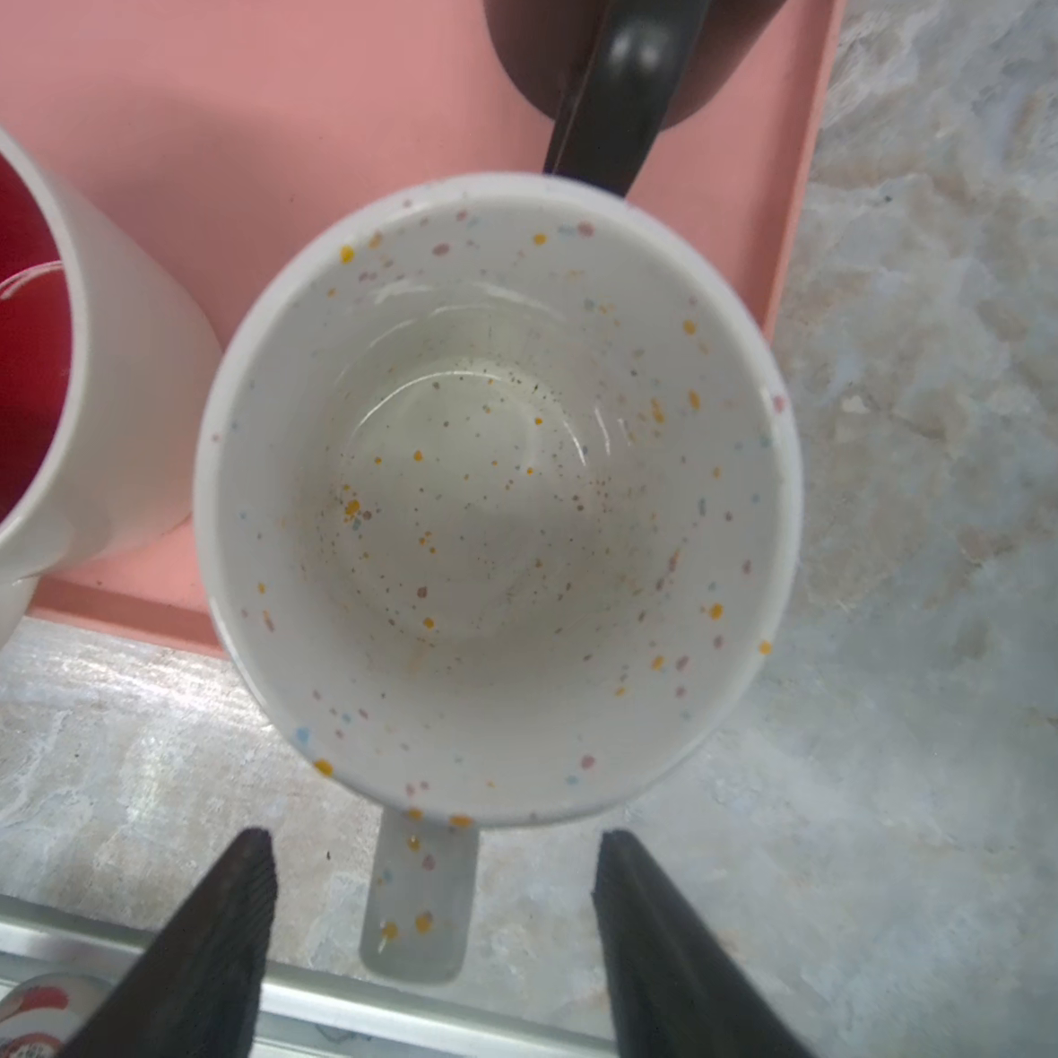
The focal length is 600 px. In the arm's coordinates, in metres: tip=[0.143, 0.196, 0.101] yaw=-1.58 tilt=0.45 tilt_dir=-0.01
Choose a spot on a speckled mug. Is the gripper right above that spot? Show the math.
Speckled mug: at (501, 469)
Going straight down, the gripper lands at: (446, 845)
Offset right in the image ≈ 0.016 m
Offset up in the image ≈ 0.064 m
Image right, in the arm's axes = (cos(yaw), sin(yaw)) = (cos(-1.58), sin(-1.58)) = (-0.009, -1.000)
Image up, in the arm's axes = (-sin(yaw), cos(yaw)) = (1.000, -0.009)
Move = offset right × image right + offset up × image up = 0.016 × (-0.009, -1.000) + 0.064 × (1.000, -0.009) = (0.064, -0.017) m
Goal = tip + move = (0.143, 0.196) + (0.064, -0.017) = (0.207, 0.179) m
Length of the move = √(0.064² + (-0.017)²) = 0.066 m
Lined up (within 0.02 m)? 0.066 ≥ 0.02, so no
